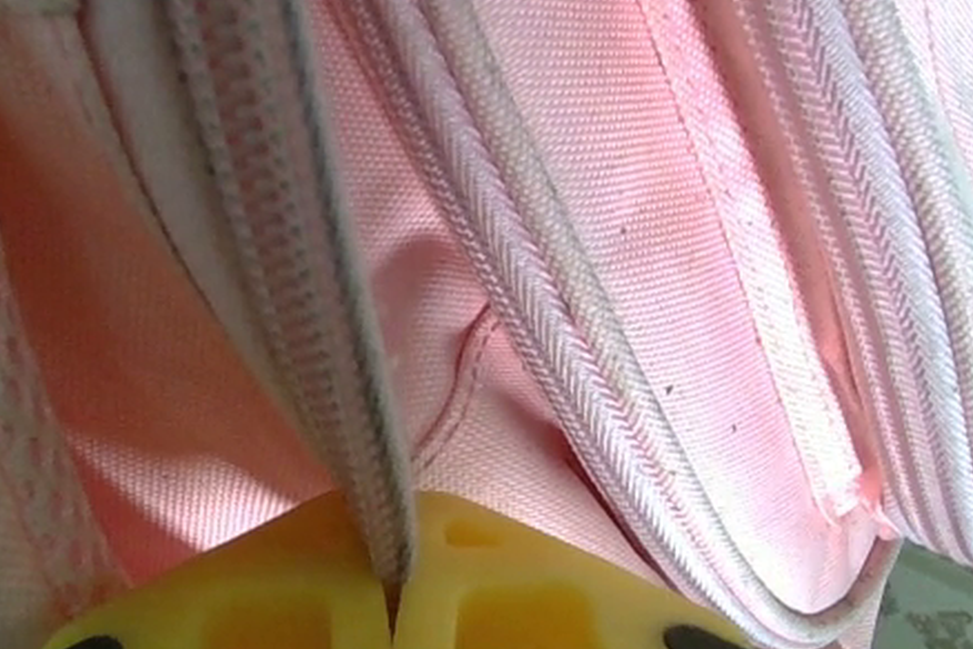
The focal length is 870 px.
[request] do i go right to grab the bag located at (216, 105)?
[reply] no
